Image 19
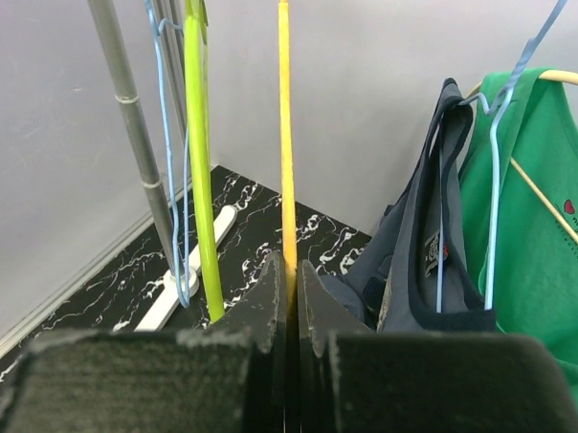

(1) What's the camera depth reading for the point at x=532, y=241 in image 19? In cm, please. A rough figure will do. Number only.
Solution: 36
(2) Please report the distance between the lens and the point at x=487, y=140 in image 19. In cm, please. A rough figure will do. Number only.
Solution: 37
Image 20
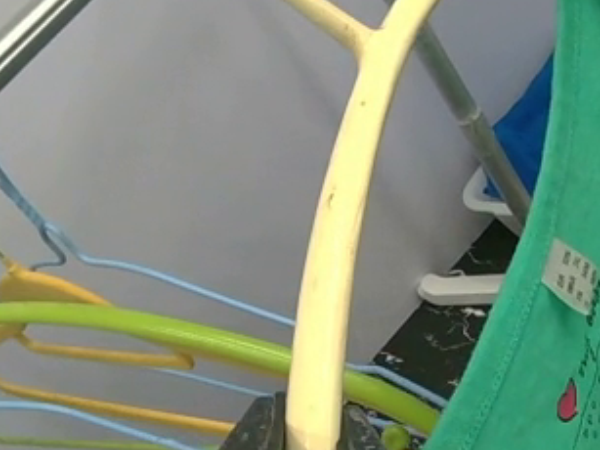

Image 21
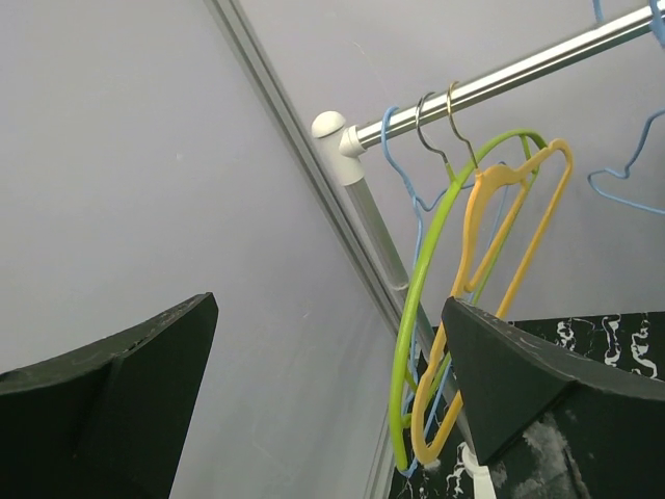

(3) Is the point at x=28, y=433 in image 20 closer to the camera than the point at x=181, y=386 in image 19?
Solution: No.
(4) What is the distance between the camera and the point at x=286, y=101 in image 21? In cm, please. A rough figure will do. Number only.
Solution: 64
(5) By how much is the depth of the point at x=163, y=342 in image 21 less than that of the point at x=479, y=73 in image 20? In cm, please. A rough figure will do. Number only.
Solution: 84
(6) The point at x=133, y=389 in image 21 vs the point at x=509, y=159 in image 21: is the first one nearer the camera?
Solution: Yes.
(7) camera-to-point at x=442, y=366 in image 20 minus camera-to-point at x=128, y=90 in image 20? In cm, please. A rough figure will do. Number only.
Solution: 13
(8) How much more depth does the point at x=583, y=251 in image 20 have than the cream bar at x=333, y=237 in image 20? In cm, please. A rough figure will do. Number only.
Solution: 8
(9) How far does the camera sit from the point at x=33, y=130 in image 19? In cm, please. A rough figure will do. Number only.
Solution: 54
